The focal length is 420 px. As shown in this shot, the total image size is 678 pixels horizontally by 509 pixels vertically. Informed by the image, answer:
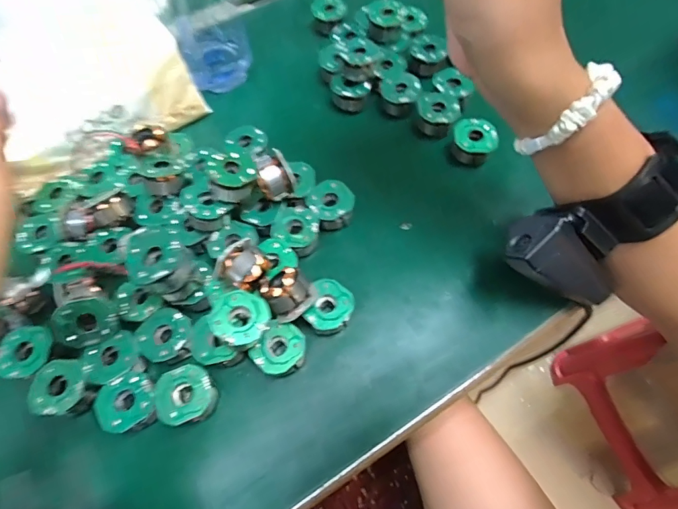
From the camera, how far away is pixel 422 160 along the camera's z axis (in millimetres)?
333

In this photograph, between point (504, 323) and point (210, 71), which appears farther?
point (210, 71)

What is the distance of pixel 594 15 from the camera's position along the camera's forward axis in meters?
0.46

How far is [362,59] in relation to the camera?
0.33m

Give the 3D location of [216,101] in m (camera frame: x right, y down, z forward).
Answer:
(-0.110, -0.138, 0.373)

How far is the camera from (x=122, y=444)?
0.839 feet

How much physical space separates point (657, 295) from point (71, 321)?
0.35 meters

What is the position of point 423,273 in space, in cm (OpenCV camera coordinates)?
(5.9, 1.3, 29.2)

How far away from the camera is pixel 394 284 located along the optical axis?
286mm

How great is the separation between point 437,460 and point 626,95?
453 millimetres

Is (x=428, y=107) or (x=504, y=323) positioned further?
(x=428, y=107)

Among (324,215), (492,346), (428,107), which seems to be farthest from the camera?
(428,107)

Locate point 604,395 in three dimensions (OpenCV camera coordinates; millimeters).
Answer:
(526, 280, 822)

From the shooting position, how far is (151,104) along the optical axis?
329 millimetres

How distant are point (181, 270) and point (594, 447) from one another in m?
1.02

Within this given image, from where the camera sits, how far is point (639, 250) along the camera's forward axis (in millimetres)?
231

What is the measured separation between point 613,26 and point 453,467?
19.78 inches

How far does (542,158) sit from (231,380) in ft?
0.73

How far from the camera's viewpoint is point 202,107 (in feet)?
1.16

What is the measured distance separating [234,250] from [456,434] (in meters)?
0.35

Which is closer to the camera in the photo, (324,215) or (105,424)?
(105,424)

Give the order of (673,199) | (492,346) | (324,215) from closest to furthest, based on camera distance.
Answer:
(673,199) < (492,346) < (324,215)

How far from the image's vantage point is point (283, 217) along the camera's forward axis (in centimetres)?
28.9
